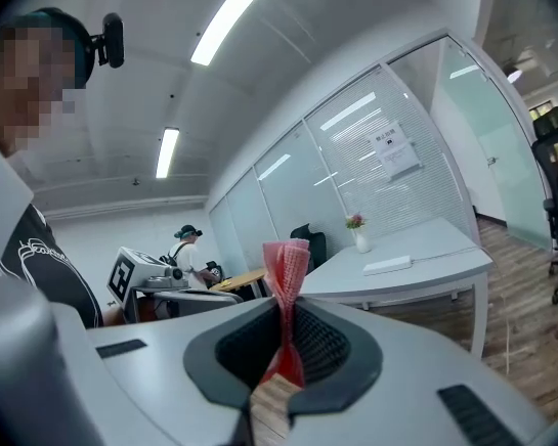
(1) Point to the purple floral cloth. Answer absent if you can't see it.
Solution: absent
